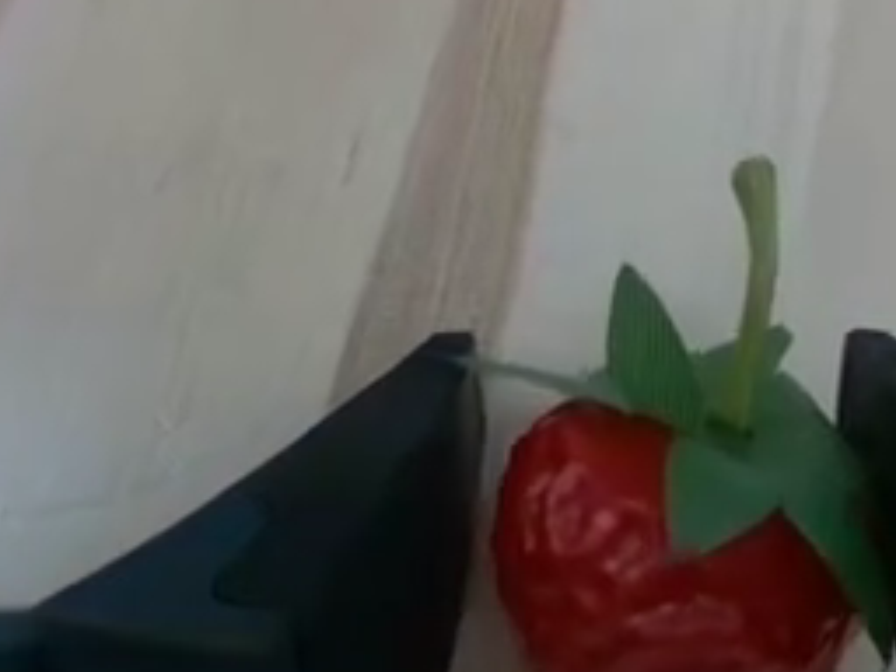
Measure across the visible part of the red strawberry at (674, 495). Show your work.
True size ~ 3.1 cm
Endpoints: (493, 550), (845, 444)
Size in pixels = sqrt((845 - 493)**2 + (550 - 444)**2) = 368 px
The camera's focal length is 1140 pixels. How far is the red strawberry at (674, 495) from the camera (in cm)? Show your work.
Distance from the camera = focal length * true size / size in pixels = 1140 * 3.1 / 368 = 9.6 cm
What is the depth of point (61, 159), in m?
0.11
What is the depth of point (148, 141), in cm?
11.0
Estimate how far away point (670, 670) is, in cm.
8.8
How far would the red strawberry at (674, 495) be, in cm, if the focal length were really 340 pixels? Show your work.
Distance from the camera = focal length * true size / size in pixels = 340 * 3.1 / 368 = 2.9 cm
